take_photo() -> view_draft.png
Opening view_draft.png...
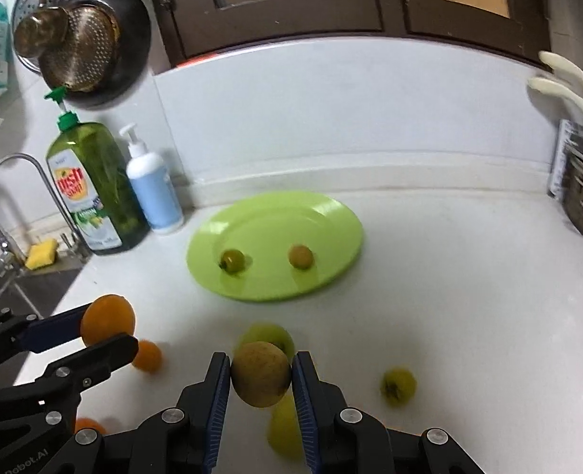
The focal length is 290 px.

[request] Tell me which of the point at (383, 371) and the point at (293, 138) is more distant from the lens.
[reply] point at (293, 138)
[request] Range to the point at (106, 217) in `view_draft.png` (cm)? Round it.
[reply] 39
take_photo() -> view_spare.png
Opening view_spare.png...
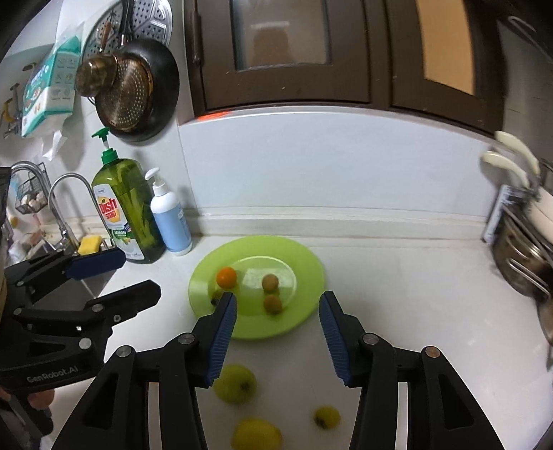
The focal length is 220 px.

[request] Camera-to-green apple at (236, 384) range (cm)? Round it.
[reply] 18
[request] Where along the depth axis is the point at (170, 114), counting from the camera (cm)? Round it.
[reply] 35
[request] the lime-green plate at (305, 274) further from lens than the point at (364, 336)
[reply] Yes
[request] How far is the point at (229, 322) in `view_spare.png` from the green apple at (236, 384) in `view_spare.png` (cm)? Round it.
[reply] 15
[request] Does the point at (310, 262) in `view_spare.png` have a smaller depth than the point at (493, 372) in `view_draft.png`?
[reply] No
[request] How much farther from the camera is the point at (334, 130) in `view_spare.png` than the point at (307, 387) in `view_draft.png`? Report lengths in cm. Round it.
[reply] 26
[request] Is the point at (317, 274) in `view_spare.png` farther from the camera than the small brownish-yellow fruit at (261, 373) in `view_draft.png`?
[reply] Yes
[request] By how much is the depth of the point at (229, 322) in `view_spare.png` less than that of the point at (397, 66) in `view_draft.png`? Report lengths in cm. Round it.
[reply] 28
